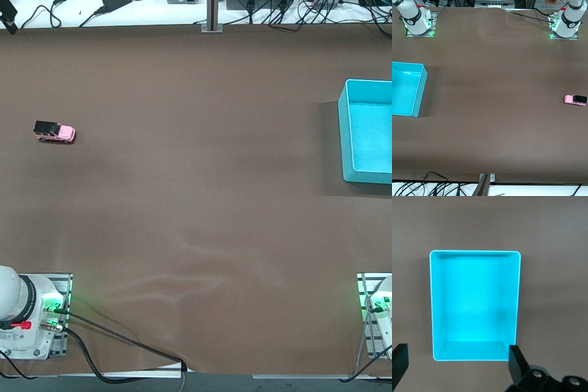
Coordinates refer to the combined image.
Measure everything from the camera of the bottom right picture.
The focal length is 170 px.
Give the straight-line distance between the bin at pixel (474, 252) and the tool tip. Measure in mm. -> 363
